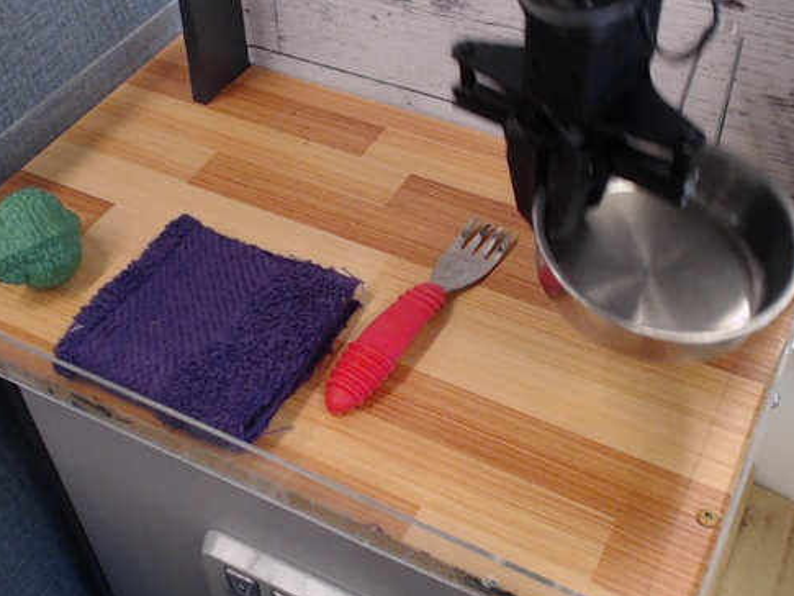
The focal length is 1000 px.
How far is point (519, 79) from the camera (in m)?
0.370
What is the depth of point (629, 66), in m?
0.358
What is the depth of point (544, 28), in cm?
33.6
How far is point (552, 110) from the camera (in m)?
0.357
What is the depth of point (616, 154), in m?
0.365
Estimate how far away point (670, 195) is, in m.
0.359
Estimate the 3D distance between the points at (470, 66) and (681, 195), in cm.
9.3
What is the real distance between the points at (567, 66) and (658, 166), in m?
0.052
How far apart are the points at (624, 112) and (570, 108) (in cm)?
1.9
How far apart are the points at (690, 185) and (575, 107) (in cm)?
5.0
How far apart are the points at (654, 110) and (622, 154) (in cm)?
2.1
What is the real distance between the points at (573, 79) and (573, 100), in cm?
0.9
